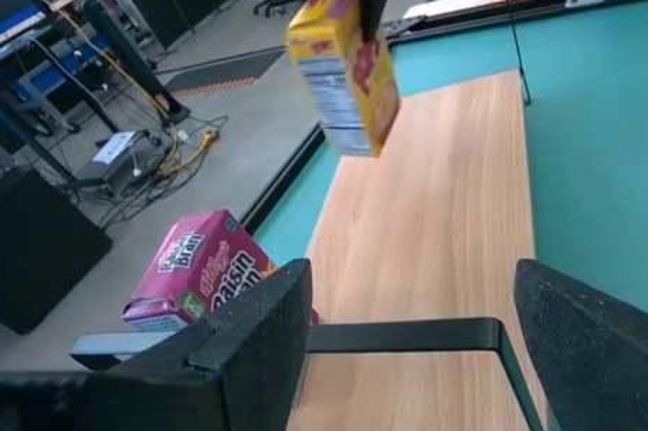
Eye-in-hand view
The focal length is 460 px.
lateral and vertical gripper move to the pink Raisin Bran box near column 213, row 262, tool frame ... 10.1 centimeters left, 6.7 centimeters down
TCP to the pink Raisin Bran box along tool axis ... 13.5 centimeters
